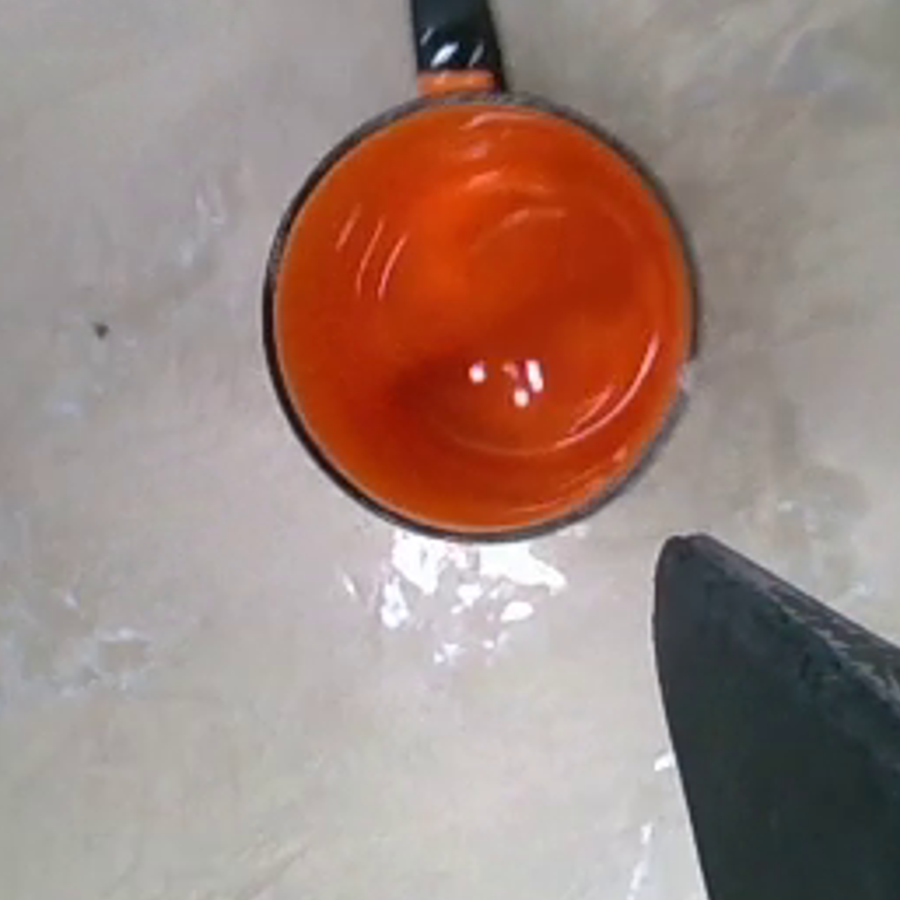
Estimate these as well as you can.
### Judging by the image, how wide do you think the orange mug is? Answer in a sentence.
To grasp the orange mug, the gripper must open about 3.4in.

### At what distance from the camera does the orange mug appear? Tell me briefly.
The depth at the orange mug is 13.5in.

